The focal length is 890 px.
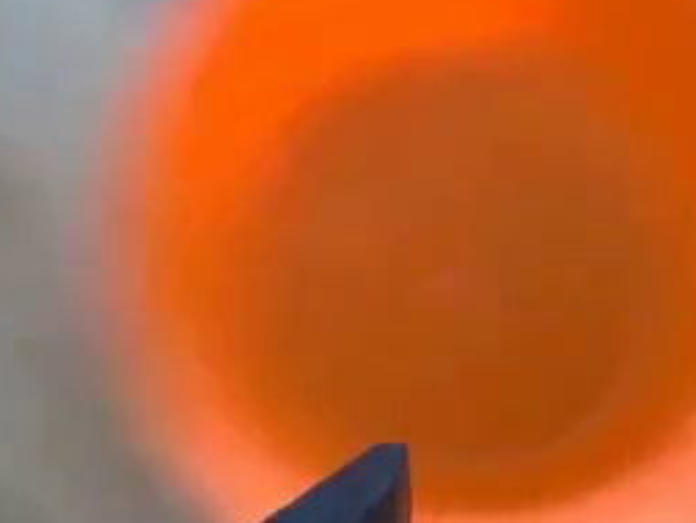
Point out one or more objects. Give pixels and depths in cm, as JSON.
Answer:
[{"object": "orange mini bowl", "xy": [474, 213], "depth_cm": 18.3}]

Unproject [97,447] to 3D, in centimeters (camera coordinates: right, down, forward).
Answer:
(-4.8, 3.7, 18.2)

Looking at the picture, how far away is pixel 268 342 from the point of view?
0.182m

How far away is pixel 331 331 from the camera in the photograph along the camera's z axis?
0.182m

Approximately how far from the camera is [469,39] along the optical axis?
0.183 m

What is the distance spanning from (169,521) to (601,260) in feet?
0.335

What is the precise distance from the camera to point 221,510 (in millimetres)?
182

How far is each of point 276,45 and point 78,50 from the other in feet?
0.127

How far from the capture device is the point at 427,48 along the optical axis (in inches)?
7.21

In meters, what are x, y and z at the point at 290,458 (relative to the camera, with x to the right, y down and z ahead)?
(-0.011, 0.039, 0.178)

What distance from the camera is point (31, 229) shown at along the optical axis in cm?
18.4

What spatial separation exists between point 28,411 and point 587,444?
0.362ft

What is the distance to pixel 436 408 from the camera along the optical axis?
0.180 metres

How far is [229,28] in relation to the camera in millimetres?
174

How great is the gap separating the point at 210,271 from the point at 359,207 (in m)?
0.032
